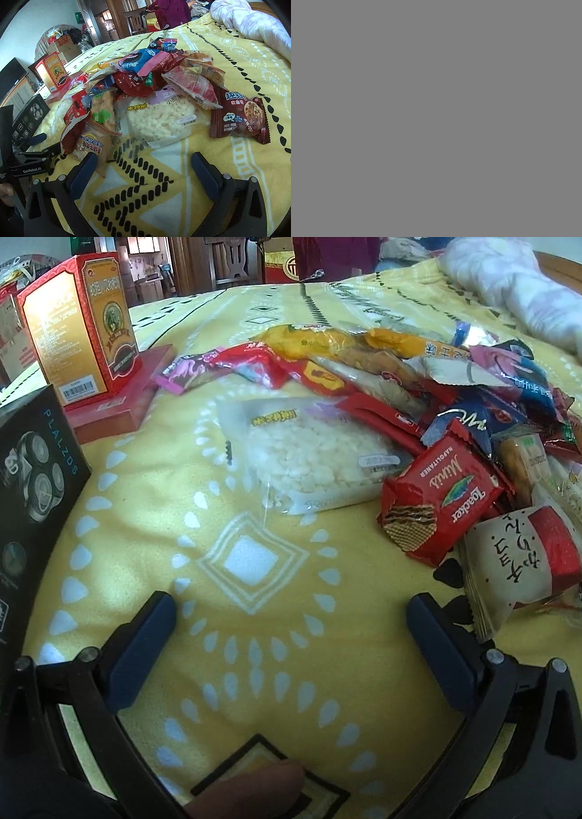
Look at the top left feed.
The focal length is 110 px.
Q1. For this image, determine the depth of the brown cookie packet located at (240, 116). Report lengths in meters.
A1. About 0.084 meters

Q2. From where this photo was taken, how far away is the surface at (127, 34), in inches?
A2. About 58.8 inches

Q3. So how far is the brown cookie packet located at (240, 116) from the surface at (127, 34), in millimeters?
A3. About 2094 millimeters

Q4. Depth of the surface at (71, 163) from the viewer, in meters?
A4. About 0.113 meters

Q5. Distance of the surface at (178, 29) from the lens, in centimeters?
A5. About 66.7 centimeters

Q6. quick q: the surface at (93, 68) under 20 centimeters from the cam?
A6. No

